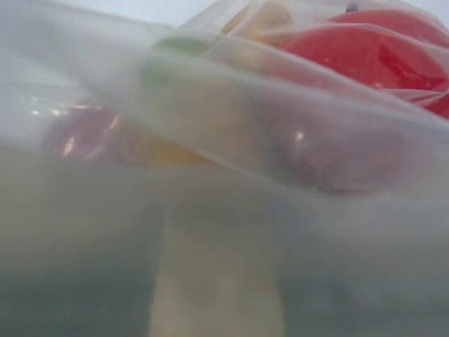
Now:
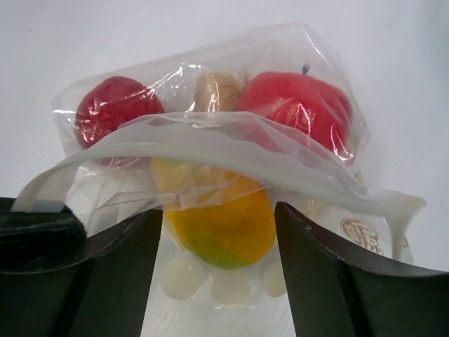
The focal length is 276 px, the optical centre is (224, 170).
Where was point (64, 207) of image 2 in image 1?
on the gripper
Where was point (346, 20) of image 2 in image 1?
out of view
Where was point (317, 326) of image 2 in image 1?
on the gripper
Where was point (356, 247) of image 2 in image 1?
on the gripper
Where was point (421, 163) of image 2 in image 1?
out of view
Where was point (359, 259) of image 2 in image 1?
on the gripper
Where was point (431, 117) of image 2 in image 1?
out of view
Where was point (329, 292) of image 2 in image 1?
on the gripper
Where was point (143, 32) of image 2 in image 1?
out of view
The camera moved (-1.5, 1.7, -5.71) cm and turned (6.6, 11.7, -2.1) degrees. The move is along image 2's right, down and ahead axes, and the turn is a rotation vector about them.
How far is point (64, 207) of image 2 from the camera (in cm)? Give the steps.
Match in image 1: it moves with the camera, so can't triangulate
Depth ≈ 9.1 cm
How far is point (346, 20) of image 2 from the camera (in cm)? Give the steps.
Match in image 1: out of view, so can't triangulate
Depth ≈ 25.1 cm
